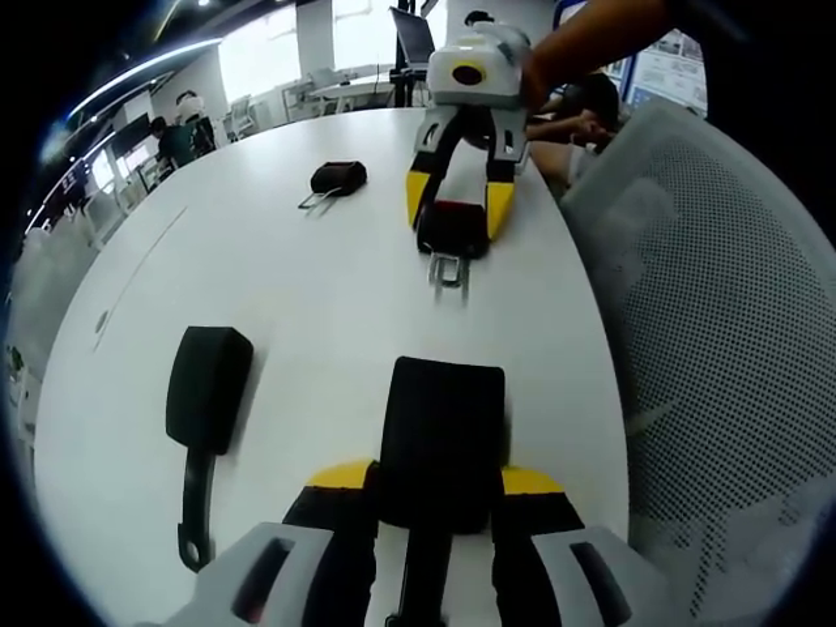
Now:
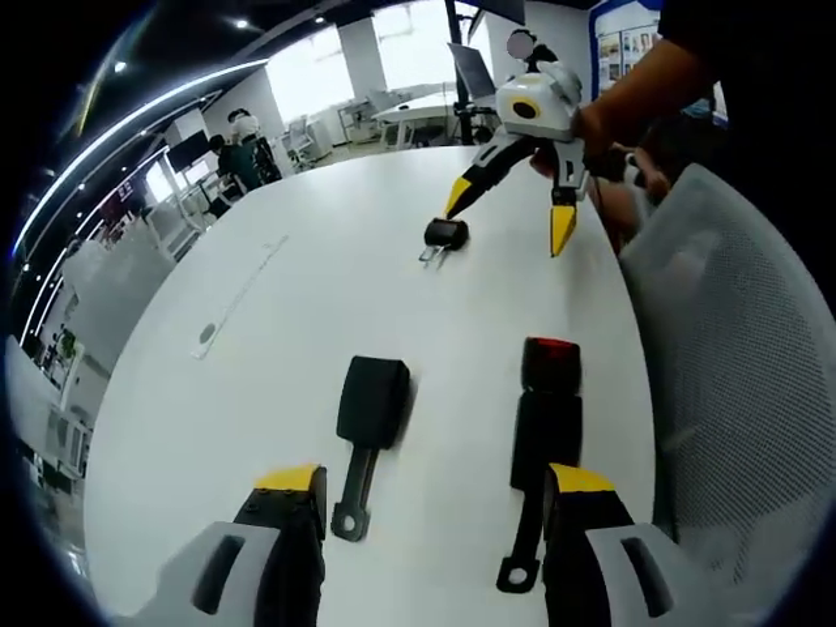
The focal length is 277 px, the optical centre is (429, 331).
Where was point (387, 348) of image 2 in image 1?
[239, 315]
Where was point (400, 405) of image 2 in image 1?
[236, 392]
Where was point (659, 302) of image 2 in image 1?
[617, 249]
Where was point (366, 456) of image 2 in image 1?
[203, 463]
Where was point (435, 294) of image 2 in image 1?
[308, 244]
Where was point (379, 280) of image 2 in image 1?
[251, 236]
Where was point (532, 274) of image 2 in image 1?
hidden
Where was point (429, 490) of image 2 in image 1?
[278, 518]
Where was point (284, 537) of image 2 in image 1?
on the gripper
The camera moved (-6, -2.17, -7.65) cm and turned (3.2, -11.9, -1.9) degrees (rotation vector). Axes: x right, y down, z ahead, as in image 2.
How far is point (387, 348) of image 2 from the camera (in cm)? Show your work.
Same point in image 1: (239, 315)
Lens distortion: too large to triangulate
Depth: about 27.1 cm
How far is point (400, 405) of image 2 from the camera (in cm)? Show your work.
Same point in image 1: (236, 392)
Lens distortion: too large to triangulate
Depth: about 22.3 cm
